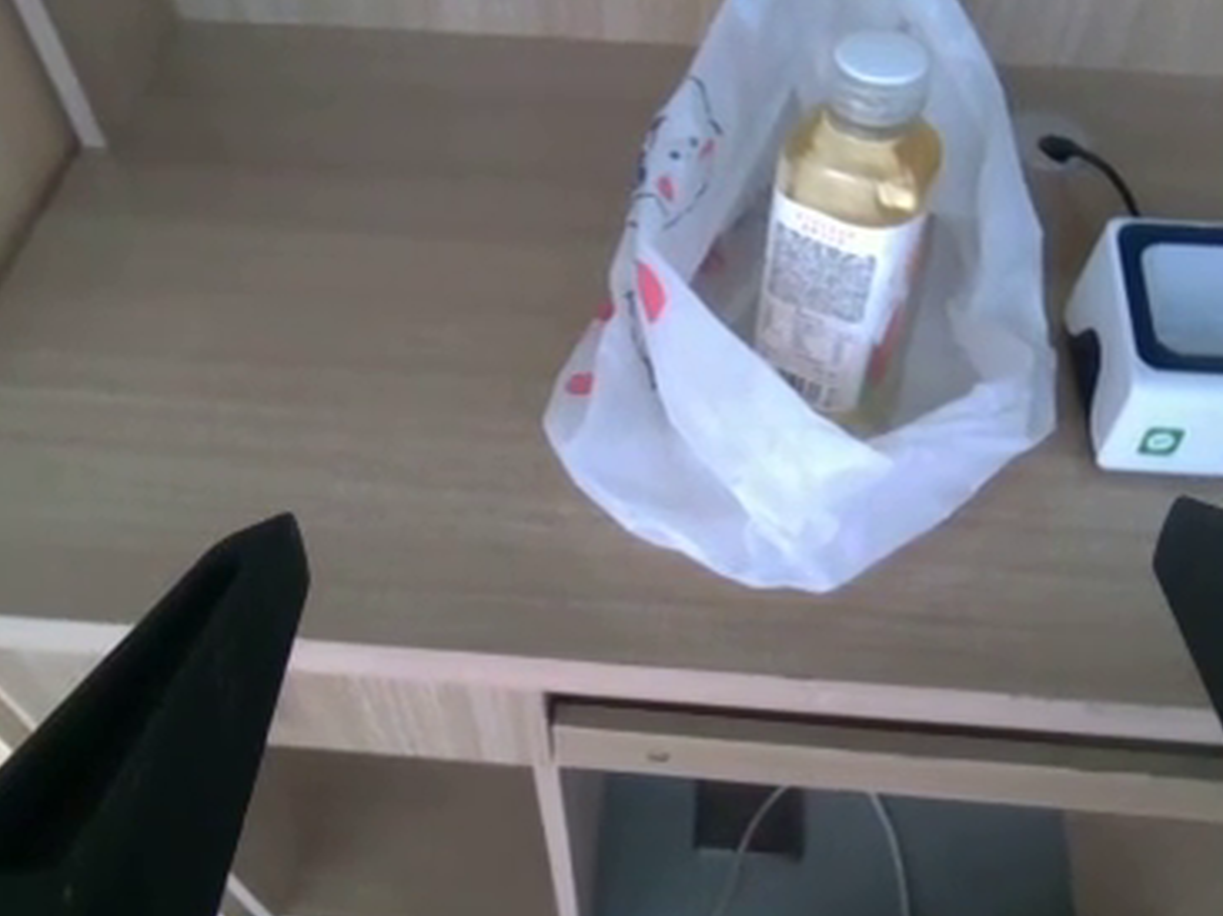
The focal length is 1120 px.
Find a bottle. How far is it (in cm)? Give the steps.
Location: (867, 148)
Opposite edges: (773, 212), (924, 242)
Size in the image = sqrt((924 - 773)^2 + (242 - 212)^2) = 154 px
Physical size ≈ 6.1 cm
Distance = focal length * physical size / size in the image = 1120 * 6.1 / 154 = 44.4 cm
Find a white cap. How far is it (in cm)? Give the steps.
Location: (880, 58)
Opposite edges: (837, 78), (927, 78)
Size in the image = 927 - 837 = 90 px
Physical size ≈ 3.2 cm
Distance = focal length * physical size / size in the image = 1120 * 3.2 / 90 = 39.8 cm
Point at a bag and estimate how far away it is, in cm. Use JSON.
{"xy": [726, 473], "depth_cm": 43.5}
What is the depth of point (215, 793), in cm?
10.6
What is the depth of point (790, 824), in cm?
114.4
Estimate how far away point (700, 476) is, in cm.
45.1
